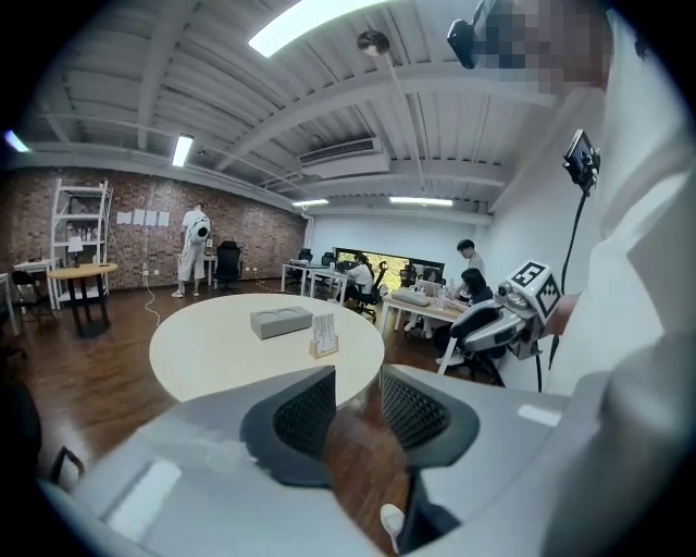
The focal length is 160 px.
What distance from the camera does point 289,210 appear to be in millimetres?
4616

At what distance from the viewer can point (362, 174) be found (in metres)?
2.661

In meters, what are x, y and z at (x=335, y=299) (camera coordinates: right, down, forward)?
(-0.313, 0.357, 3.223)

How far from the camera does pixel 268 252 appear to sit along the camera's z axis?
4.495 meters

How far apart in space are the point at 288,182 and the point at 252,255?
2247mm

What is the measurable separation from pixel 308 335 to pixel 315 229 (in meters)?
5.005

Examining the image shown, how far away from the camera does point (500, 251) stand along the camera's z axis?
1.984 meters

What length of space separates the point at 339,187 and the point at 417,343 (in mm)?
3682

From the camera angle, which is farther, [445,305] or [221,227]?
[221,227]

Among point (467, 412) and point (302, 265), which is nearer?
point (467, 412)

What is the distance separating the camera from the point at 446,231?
11.008 ft

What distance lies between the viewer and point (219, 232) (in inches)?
127.53

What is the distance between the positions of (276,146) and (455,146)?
2.770 m

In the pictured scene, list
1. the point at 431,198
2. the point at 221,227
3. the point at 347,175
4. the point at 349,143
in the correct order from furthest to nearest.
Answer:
the point at 221,227 → the point at 347,175 → the point at 431,198 → the point at 349,143

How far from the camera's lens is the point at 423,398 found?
0.210 ft

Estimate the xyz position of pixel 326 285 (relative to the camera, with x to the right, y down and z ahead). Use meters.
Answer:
(-0.733, 0.115, 4.862)

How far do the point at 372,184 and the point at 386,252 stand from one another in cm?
168.5

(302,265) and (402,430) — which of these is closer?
(402,430)

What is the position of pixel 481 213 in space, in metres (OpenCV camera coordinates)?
(2.613, -1.373, 2.660)

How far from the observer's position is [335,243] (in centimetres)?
482.1

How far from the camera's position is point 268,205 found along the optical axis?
417.8 cm

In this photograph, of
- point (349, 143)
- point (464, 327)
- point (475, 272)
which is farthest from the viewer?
point (349, 143)

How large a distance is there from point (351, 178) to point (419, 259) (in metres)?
2.335
